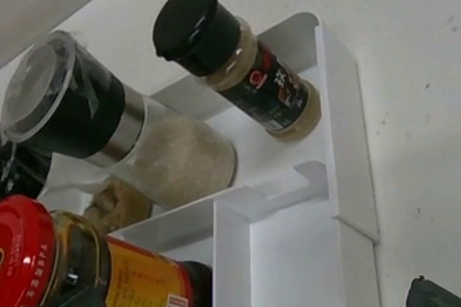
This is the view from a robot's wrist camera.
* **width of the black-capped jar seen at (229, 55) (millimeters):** 35
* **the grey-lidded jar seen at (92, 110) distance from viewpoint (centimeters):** 27.4
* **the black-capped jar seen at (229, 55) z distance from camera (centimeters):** 27.1
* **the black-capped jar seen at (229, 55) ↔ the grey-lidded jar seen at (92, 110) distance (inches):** 2.9
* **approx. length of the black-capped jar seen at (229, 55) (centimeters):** 10.8
